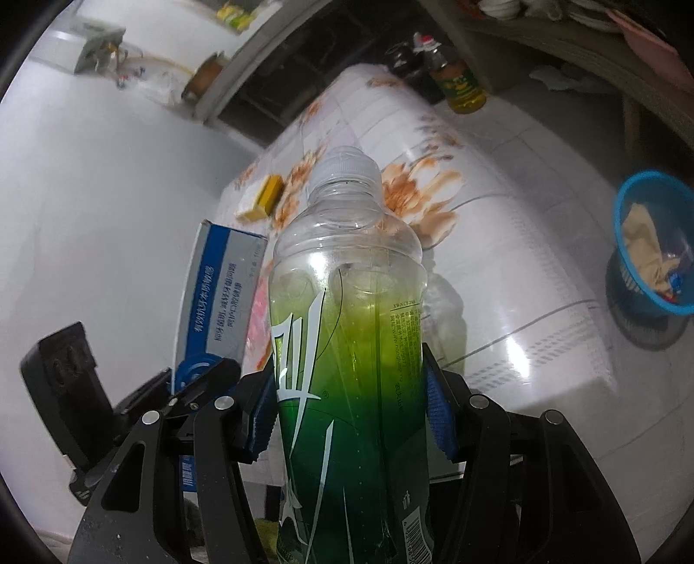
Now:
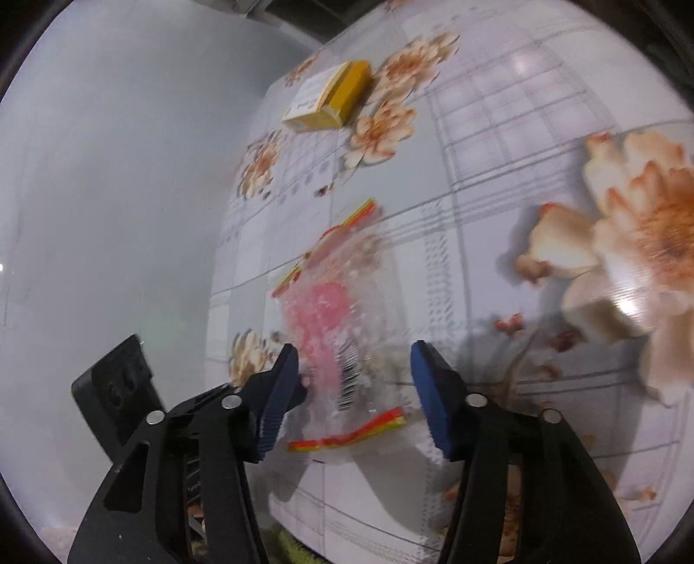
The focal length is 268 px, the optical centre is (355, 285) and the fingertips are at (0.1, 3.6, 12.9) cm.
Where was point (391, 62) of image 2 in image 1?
[293, 172]
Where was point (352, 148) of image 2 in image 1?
[272, 228]
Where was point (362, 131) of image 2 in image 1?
[277, 217]
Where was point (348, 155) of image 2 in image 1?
[270, 233]
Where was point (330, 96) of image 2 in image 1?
[259, 199]
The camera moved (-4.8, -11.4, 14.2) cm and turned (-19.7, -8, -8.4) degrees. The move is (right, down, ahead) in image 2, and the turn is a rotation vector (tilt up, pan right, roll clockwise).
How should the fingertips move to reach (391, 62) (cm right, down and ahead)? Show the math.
In image 1: (293, 172)
Lens distortion: too large to triangulate
Estimated depth: about 19.5 cm
Right of the camera: about 3.6 cm
Down from the camera: about -22.2 cm
Offset = (right, down, depth) - fingertips = (3.6, -22.2, 19.5) - (0.1, 3.6, 12.9) = (3.5, -25.8, 6.6) cm
If I closed now, would that point be between the fingertips? no
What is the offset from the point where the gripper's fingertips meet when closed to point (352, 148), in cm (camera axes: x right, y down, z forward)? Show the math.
In image 1: (272, 228)
Lens distortion: too large to triangulate
Estimated depth: about 20.1 cm
Right of the camera: about -0.2 cm
Down from the camera: about -11.4 cm
Offset = (right, down, depth) - fingertips = (-0.2, -11.4, 20.1) - (0.1, 3.6, 12.9) = (-0.3, -15.0, 7.2) cm
If I closed now, would that point be between the fingertips? no
